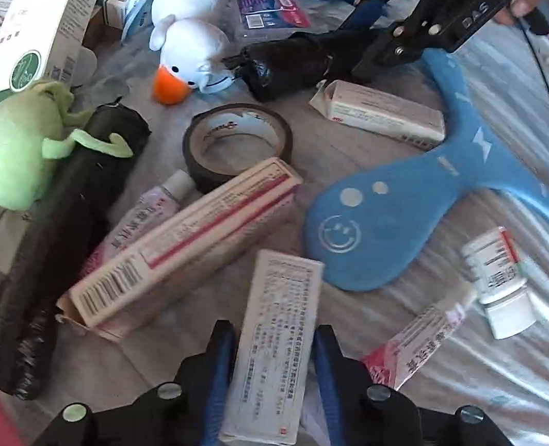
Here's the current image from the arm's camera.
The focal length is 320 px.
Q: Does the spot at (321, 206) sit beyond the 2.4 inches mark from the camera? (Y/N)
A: Y
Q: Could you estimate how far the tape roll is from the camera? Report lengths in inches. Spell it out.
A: Seven inches
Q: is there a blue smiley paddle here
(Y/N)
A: Y
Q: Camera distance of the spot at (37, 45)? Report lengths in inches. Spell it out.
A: Six inches
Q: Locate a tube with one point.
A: (421, 336)
